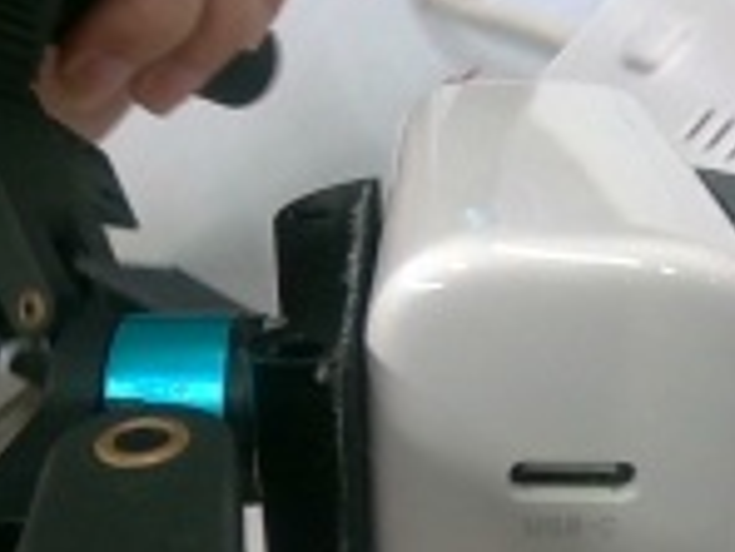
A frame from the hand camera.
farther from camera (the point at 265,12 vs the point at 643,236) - The point at 265,12.
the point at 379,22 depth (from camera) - 15.2 inches.
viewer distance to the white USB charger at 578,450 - 3.4 inches.
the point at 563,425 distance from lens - 3.3 inches.
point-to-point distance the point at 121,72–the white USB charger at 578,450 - 6.3 inches.
